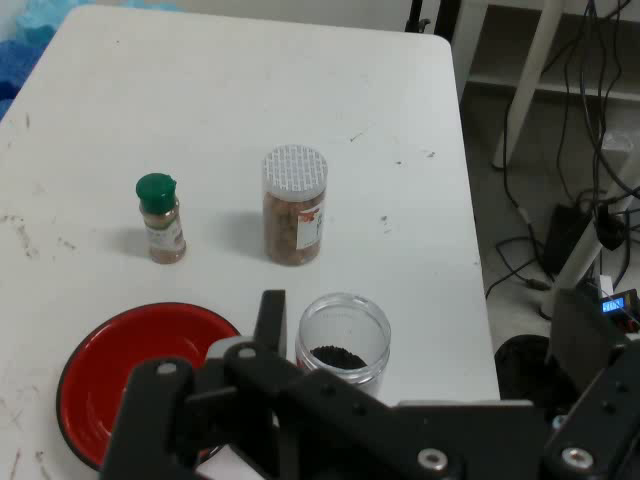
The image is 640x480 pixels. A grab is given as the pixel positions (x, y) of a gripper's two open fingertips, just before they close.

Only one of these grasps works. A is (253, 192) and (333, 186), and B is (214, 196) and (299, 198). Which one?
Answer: A

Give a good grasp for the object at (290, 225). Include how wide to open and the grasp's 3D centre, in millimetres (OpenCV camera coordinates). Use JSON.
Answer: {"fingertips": [[251, 187], [335, 190]], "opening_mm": 83, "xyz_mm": [-27, -50, 601]}

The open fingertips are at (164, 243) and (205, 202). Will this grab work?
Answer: No

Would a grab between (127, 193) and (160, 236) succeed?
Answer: Yes

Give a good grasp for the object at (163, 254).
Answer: [[129, 213], [190, 201]]

